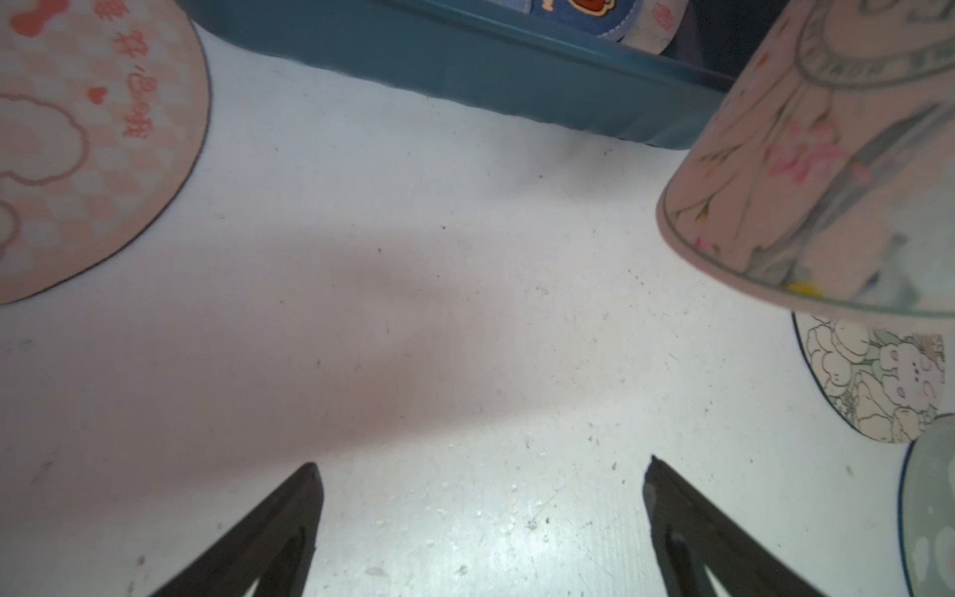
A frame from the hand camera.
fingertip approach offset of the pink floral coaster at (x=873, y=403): 12.7 cm
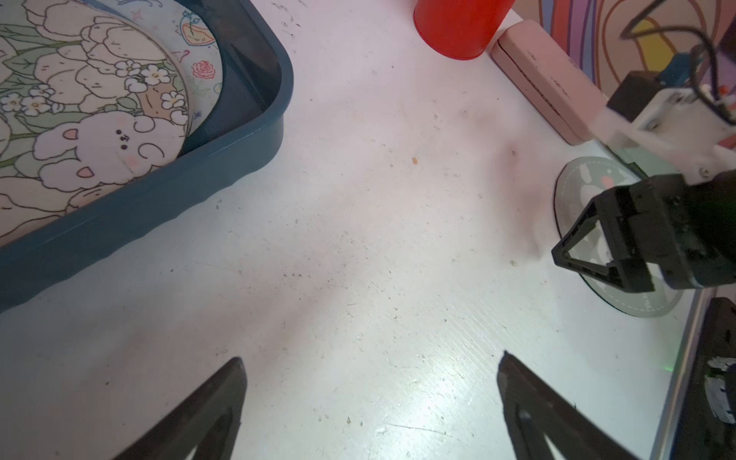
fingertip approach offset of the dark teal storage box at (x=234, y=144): 9.3 cm
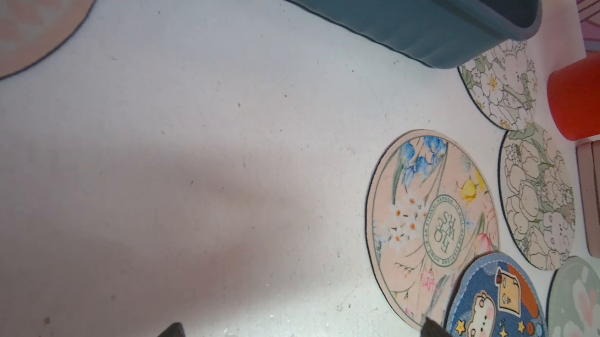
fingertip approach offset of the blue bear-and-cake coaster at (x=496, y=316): 10.2 cm
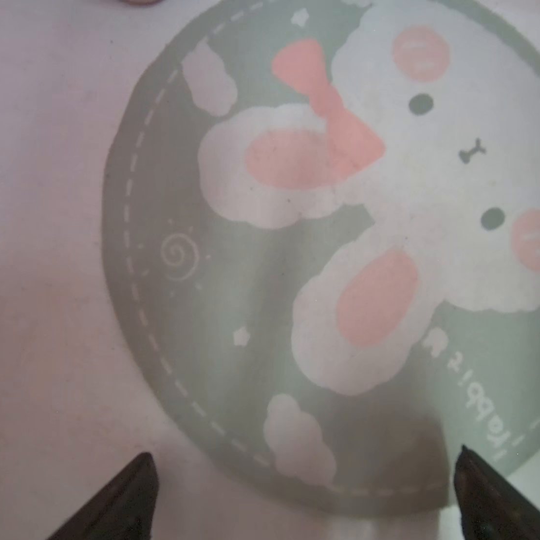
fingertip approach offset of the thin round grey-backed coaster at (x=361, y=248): 3.9 cm
